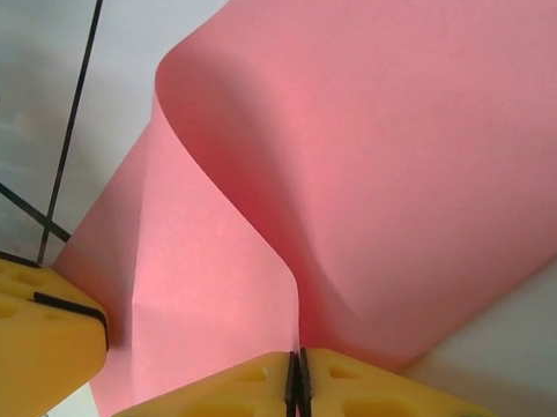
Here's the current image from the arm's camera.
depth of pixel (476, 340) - 81mm.
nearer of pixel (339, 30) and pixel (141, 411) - Pixel (141, 411).
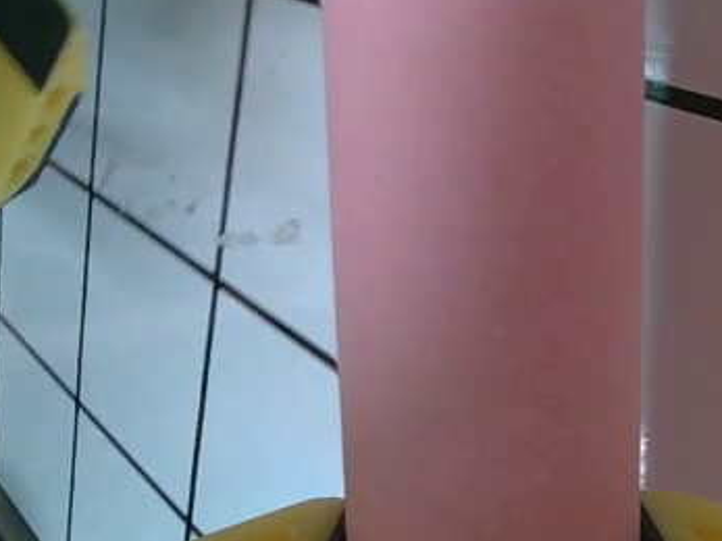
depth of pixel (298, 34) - 241mm.
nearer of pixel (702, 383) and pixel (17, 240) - Pixel (702, 383).
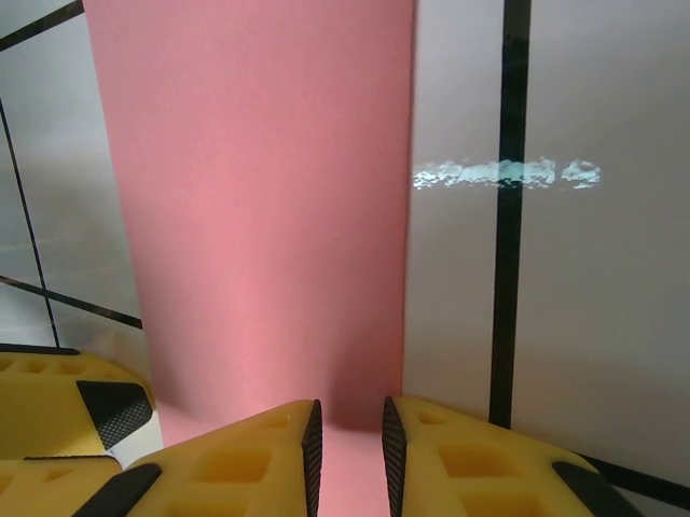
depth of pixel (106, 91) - 127mm.
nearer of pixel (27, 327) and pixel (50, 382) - Pixel (50, 382).
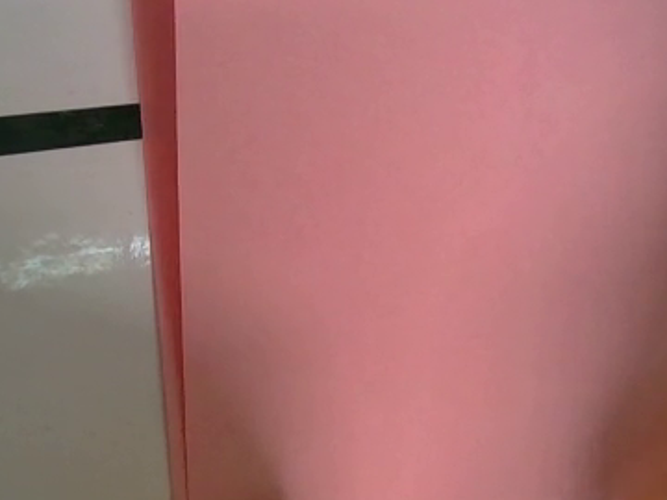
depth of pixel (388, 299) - 103mm.
